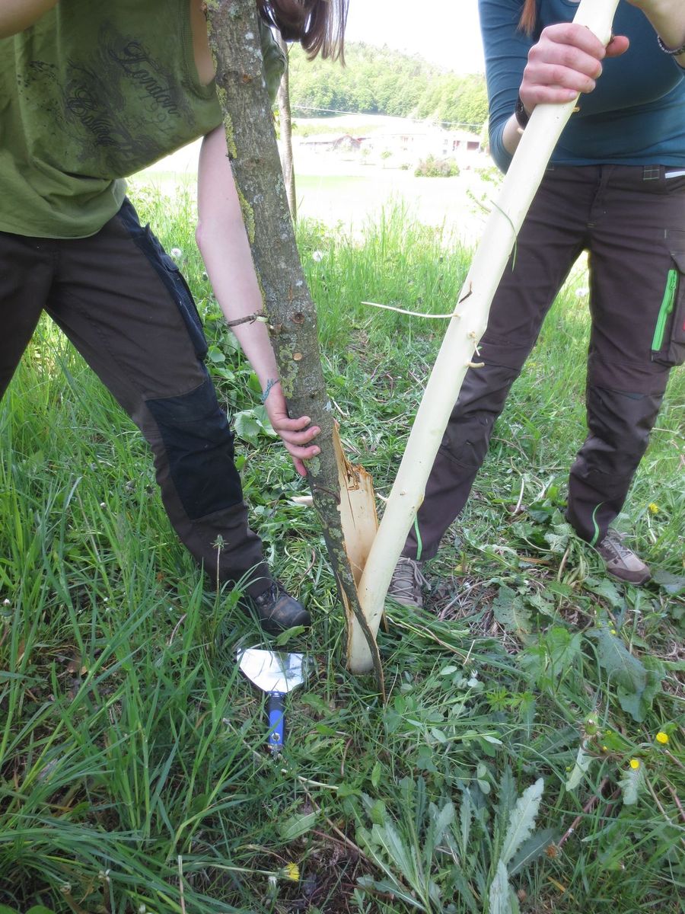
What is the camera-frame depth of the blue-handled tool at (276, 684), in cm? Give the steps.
Edges: (240, 649), (280, 751)
True size across the view ≈ 28.8 cm
Size in pixels = √((280 − 240)² + (751 − 649)²) = 110 px
Focal length ≈ 530 px
Depth = focal length × true size ÷ size in pixels = 530 × 28.8 ÷ 110 = 138.8 cm
